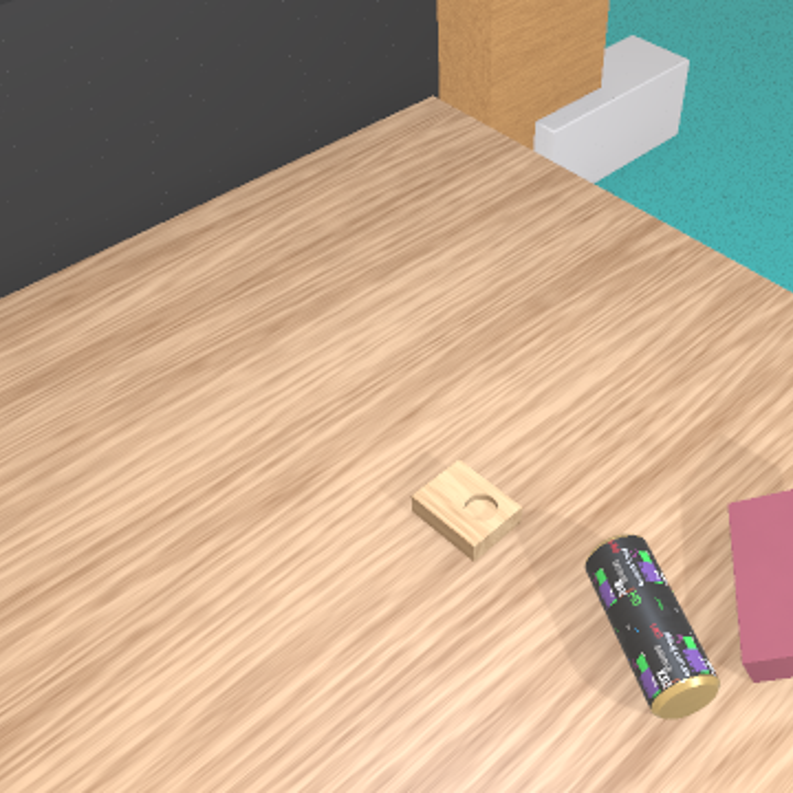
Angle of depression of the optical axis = 46 deg
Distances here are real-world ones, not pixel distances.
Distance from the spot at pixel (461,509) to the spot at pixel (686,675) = 23.1 centimetres
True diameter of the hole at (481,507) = 2.8 centimetres
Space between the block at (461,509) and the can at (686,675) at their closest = 7.5 centimetres
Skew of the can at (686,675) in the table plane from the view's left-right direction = 76 deg
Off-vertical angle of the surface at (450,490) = 90 deg
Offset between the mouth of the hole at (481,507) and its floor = 0.7 centimetres
